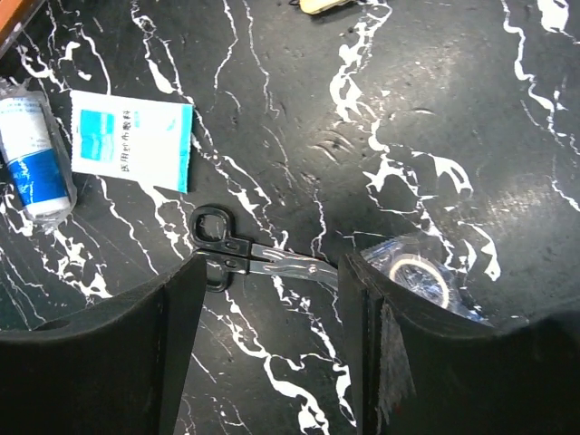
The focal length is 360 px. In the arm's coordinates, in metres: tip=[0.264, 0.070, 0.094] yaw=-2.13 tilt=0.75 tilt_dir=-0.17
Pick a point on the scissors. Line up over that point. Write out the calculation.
Scissors: at (232, 254)
Going straight down, the gripper lands at: (318, 223)
Error right in the picture ≈ -0.058 m
Error up in the picture ≈ -0.024 m
Picture right, in the arm's axes = (cos(yaw), sin(yaw)) = (cos(-2.13), sin(-2.13)) = (-0.531, -0.848)
Picture up, in the arm's axes = (-sin(yaw), cos(yaw)) = (0.848, -0.531)
Move = error right × picture right + error up × picture up = -0.058 × (-0.531, -0.848) + (-0.024) × (0.848, -0.531) = (0.010, 0.062) m
Goal = tip + move = (0.264, 0.070) + (0.010, 0.062) = (0.274, 0.132) m
Length of the move = √(0.010² + 0.062²) = 0.063 m
Lined up before moving (within 0.02 m)? 0.063 ≥ 0.02, so no
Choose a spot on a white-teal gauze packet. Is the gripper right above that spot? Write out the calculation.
White-teal gauze packet: at (133, 140)
Going straight down, the gripper lands at: (318, 223)
Error right in the picture ≈ -0.132 m
Error up in the picture ≈ 0.052 m
Picture right, in the arm's axes = (cos(yaw), sin(yaw)) = (cos(-2.13), sin(-2.13)) = (-0.531, -0.848)
Picture up, in the arm's axes = (-sin(yaw), cos(yaw)) = (0.848, -0.531)
Move = error right × picture right + error up × picture up = -0.132 × (-0.531, -0.848) + 0.052 × (0.848, -0.531) = (0.114, 0.084) m
Goal = tip + move = (0.264, 0.070) + (0.114, 0.084) = (0.378, 0.154) m
Length of the move = √(0.114² + 0.084²) = 0.142 m
Lined up (within 0.02 m)? 0.142 ≥ 0.02, so no
